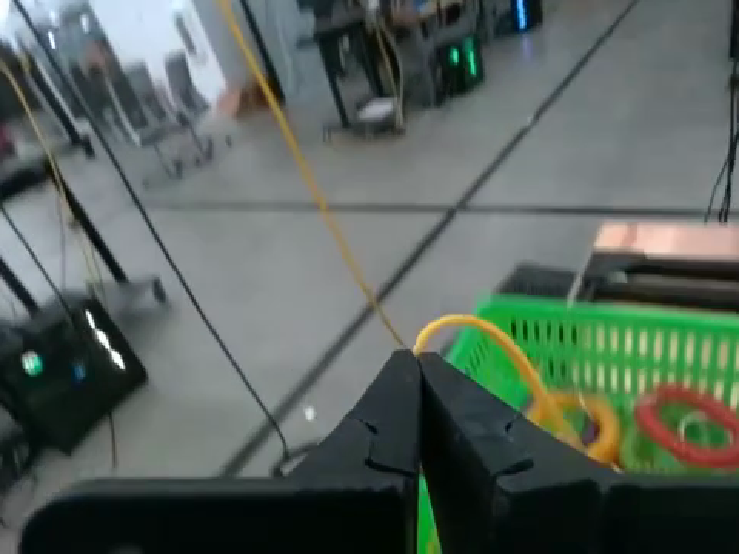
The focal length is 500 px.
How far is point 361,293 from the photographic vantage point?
7.597 ft

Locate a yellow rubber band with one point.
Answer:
(522, 363)

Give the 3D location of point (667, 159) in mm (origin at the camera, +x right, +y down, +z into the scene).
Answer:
(1539, -608, 2561)

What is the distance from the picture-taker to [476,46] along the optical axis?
4.54 metres

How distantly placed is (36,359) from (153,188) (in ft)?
10.76

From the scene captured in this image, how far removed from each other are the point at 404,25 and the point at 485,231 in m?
2.58

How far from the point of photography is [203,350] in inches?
90.65

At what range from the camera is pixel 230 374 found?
2088 millimetres

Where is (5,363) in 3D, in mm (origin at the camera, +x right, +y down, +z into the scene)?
(-1324, 317, 1792)

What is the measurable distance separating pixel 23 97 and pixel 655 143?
312.4cm

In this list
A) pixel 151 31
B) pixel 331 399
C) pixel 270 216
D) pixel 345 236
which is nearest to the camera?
pixel 331 399

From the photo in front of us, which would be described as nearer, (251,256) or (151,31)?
(251,256)

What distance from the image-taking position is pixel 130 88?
15.667ft

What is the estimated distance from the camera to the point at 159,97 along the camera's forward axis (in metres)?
5.02

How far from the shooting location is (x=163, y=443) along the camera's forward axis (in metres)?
1.85

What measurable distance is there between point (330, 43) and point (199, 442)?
134.43 inches

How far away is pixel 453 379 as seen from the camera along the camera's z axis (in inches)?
3.51

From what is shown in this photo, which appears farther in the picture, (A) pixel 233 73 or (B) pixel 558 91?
(A) pixel 233 73
